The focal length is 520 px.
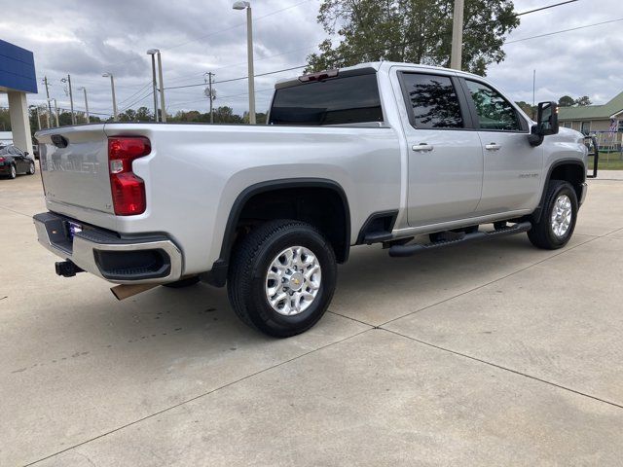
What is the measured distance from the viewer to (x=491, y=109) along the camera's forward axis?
17.9ft

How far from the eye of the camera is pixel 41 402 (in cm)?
300

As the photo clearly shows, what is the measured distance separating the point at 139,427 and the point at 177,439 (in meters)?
0.26

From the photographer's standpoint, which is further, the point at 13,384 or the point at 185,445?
the point at 13,384

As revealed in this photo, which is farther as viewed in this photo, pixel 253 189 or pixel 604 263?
pixel 604 263

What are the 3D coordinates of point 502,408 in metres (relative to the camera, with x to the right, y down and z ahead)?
(1.03, 0.94, 2.81)

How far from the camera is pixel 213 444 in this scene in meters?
2.55

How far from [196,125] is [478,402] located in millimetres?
2310

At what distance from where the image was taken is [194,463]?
241 cm

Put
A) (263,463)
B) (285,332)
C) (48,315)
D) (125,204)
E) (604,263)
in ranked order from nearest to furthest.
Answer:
(263,463)
(125,204)
(285,332)
(48,315)
(604,263)

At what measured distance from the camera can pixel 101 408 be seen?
2922mm

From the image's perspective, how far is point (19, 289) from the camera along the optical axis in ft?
17.4

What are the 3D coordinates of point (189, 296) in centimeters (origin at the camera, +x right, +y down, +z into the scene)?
(-118, 61, 502)

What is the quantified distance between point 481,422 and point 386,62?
3.22 meters

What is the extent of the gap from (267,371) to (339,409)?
66 cm

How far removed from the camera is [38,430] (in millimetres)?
2713

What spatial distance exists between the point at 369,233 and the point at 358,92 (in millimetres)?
1299

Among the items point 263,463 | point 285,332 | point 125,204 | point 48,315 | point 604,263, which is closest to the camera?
point 263,463

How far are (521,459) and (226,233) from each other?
2.09 meters

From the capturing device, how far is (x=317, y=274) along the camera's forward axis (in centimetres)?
391

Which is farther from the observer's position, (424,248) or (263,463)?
(424,248)

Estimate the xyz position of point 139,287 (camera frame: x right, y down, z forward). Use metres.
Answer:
(-1.17, 0.37, 3.53)

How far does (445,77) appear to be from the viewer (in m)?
5.03
